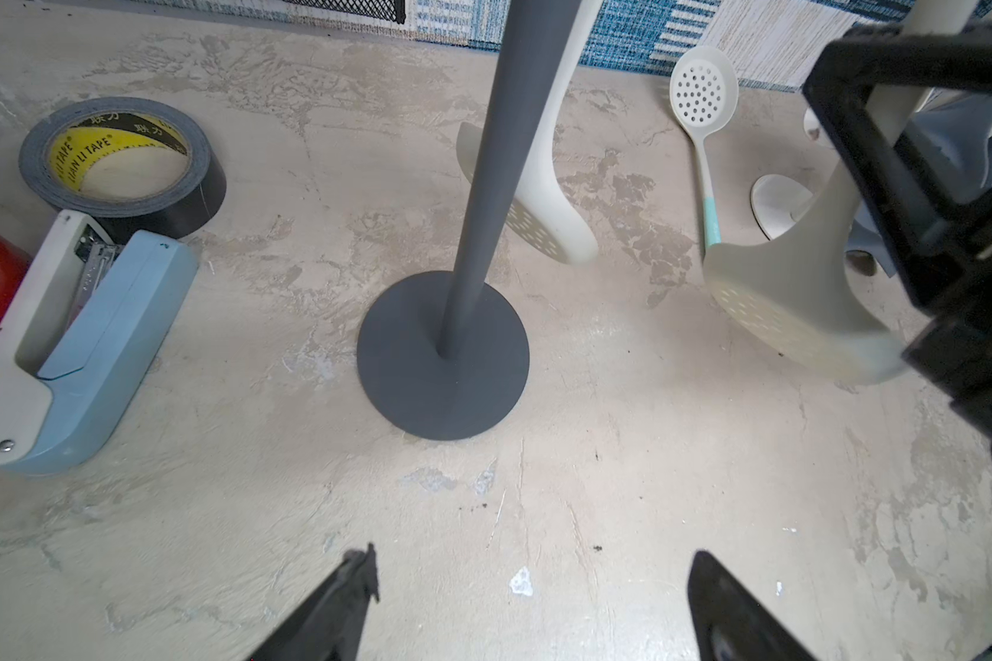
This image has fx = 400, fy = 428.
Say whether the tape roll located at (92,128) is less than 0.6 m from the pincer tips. Yes.
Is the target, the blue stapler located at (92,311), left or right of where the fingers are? Left.
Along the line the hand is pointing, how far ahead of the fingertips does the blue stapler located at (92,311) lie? ~6.1 in.
